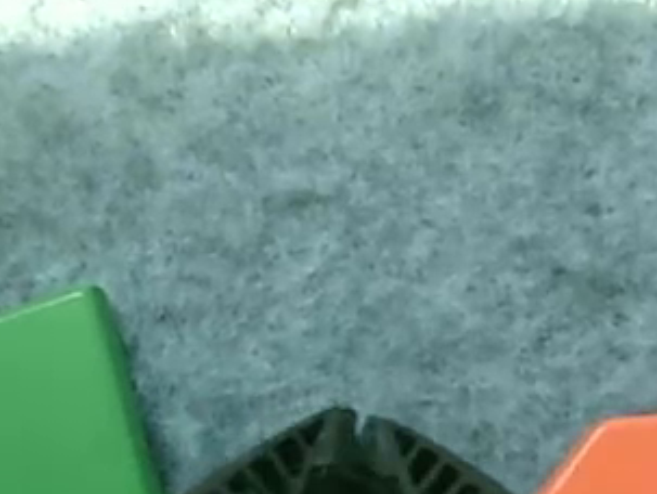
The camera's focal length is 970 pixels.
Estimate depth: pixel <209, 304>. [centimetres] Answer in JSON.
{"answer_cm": 15.2}
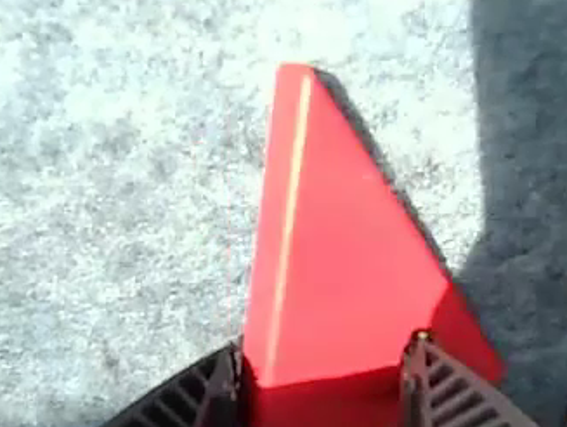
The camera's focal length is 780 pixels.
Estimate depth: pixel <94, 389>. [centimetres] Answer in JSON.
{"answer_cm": 15.0}
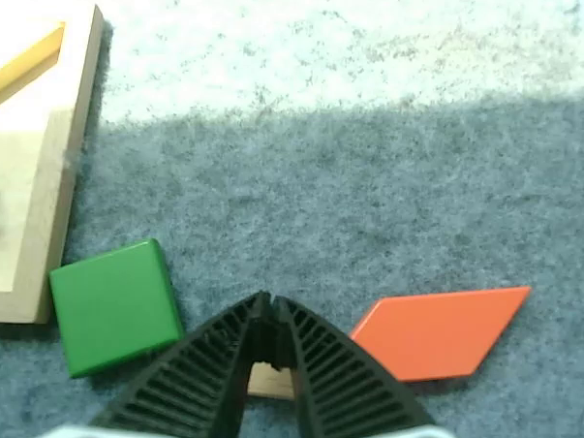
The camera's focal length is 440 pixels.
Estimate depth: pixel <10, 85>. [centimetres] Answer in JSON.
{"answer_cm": 16.6}
